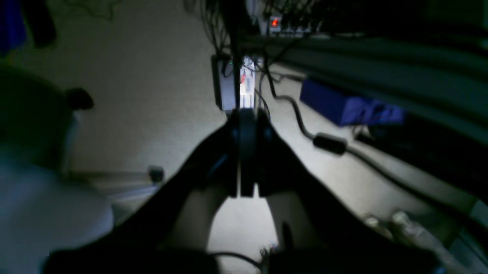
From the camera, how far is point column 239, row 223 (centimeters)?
About 121.1cm
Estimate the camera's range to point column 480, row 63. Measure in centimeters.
About 13.7cm
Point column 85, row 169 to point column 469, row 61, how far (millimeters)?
About 1157mm
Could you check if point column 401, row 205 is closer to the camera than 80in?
Yes
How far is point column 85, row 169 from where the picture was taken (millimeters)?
About 892mm
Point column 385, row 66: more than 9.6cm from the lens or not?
Yes
